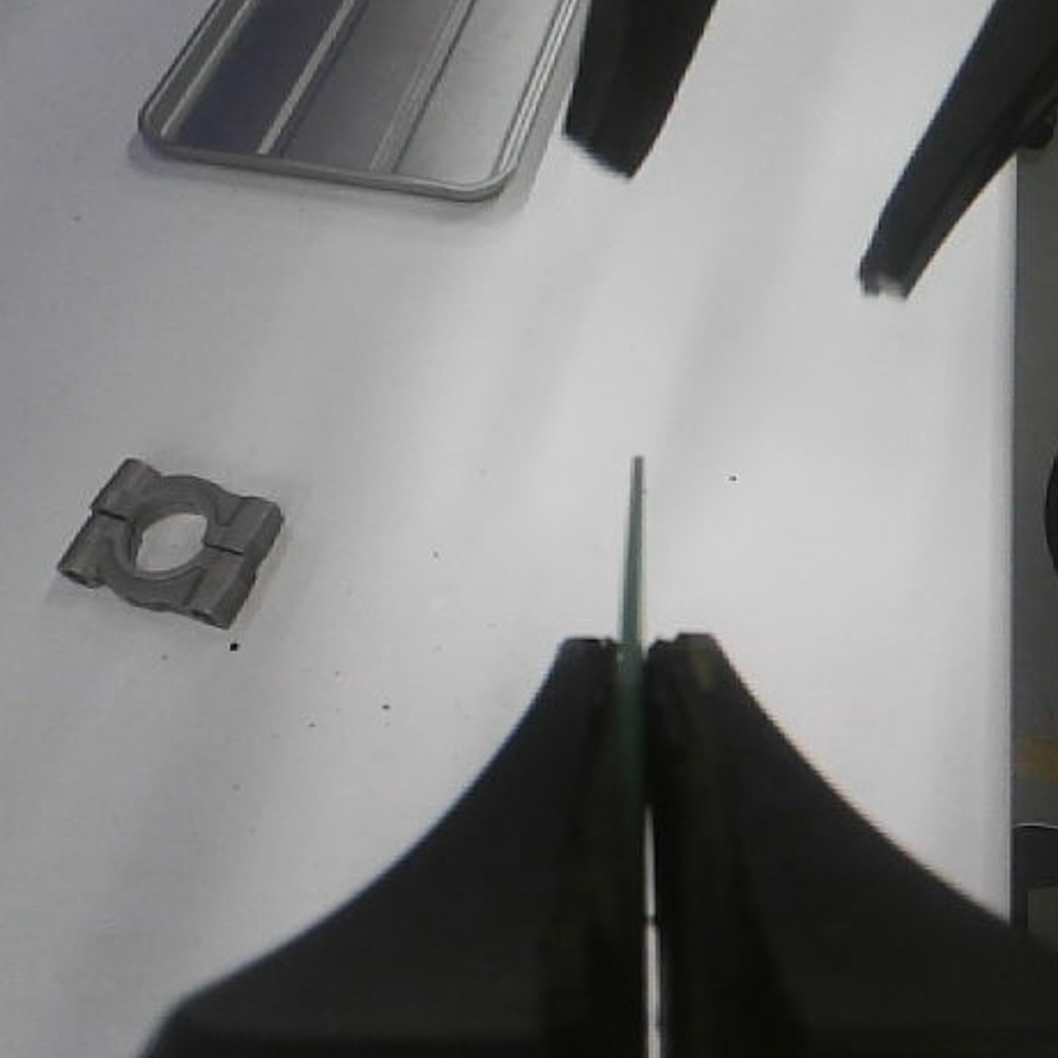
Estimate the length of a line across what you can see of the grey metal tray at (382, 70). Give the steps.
Physical size ~ 15.0 cm
Edge pixels: (164, 77), (550, 77)
Size in the image = 550 - 164 = 386 px
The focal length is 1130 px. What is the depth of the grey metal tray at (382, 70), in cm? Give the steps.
Distance from the camera = focal length * physical size / size in the image = 1130 * 15.0 / 386 = 43.9 cm
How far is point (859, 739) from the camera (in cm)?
30.3
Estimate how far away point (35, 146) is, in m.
0.44
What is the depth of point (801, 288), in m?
0.39
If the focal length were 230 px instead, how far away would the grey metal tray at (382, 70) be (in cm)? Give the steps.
Distance from the camera = focal length * physical size / size in the image = 230 * 15.0 / 386 = 8.9 cm
